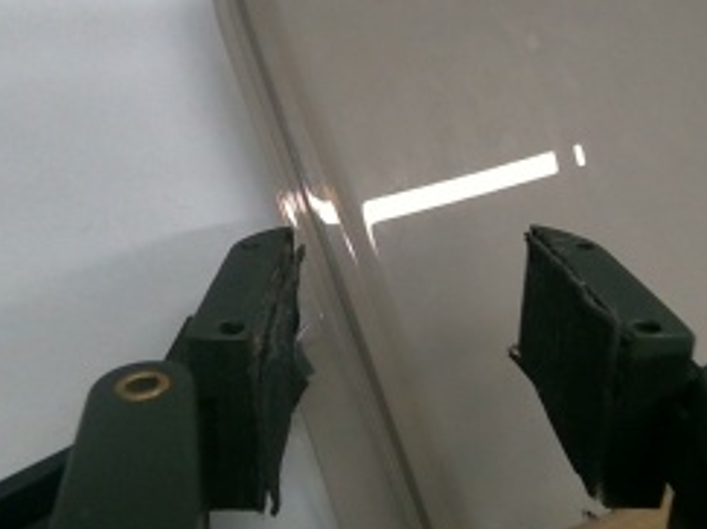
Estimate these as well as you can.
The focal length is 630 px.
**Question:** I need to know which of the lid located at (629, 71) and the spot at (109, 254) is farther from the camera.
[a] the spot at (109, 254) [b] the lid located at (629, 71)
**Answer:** b

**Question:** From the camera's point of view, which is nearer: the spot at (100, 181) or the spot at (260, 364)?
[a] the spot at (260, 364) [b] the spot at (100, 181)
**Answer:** a

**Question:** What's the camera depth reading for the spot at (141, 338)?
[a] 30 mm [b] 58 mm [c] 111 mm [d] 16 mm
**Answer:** c

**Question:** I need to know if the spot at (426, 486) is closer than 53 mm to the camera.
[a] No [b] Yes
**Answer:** a

